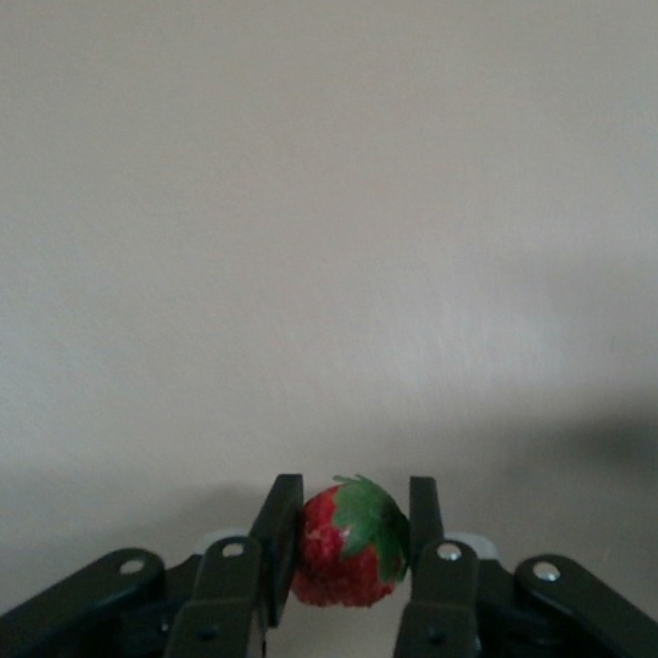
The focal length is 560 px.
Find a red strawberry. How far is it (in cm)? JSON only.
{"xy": [342, 550], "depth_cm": 13.3}
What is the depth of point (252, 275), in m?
0.212
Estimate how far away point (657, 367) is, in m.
0.247
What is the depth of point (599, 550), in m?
0.224
